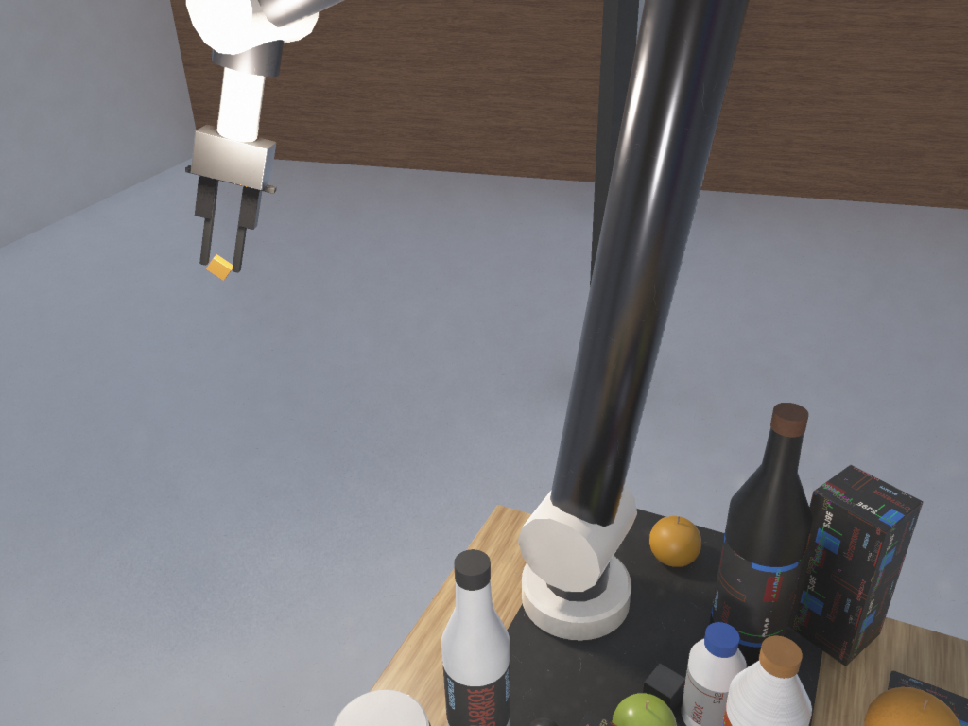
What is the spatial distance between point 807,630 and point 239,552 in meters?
1.364

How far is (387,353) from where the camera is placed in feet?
8.732

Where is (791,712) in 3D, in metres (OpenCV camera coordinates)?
(0.240, 0.272, 0.628)

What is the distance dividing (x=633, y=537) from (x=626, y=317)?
426 mm

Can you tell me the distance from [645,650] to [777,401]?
1.660m

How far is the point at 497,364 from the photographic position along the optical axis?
258.2 cm

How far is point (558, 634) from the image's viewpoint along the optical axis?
2.874 feet

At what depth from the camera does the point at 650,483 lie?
80.68 inches

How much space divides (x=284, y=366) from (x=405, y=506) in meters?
0.830

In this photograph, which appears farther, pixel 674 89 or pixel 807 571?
pixel 807 571

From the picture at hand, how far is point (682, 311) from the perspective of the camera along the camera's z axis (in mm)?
2874

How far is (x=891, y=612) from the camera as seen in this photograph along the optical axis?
5.485 feet

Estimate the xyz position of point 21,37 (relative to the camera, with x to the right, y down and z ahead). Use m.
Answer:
(-2.016, -1.419, 3.509)

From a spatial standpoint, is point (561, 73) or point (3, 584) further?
point (561, 73)

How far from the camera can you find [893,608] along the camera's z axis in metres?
1.680

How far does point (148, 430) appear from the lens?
2304 mm

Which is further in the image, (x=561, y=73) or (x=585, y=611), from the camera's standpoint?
(x=561, y=73)
